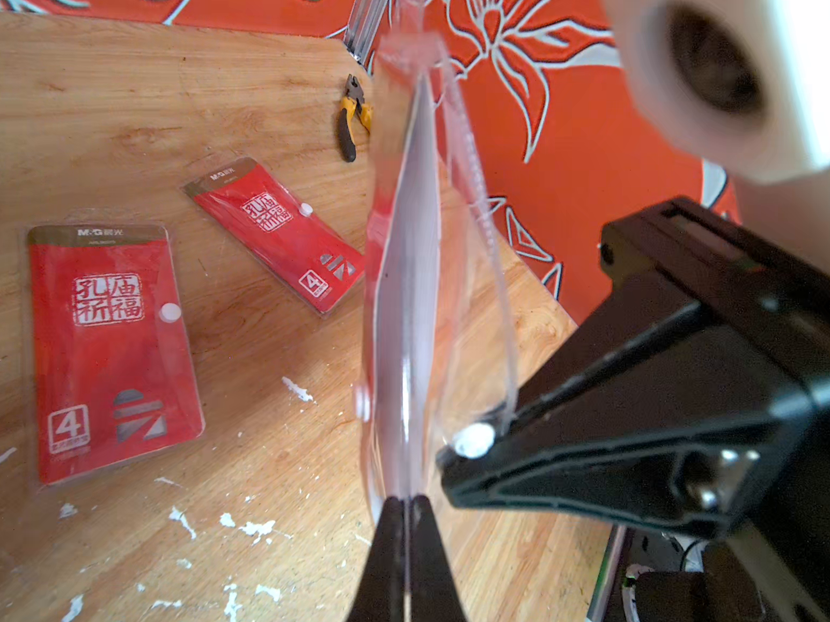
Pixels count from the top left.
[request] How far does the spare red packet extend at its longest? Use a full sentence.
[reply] Based on the photo, the length of the spare red packet is estimated at 16.2 cm.
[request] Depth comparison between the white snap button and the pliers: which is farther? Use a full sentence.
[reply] Of the white snap button and the pliers, the camera is farther from the pliers.
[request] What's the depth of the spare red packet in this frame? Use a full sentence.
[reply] In camera coordinates, the spare red packet has a depth of 22.8 cm.
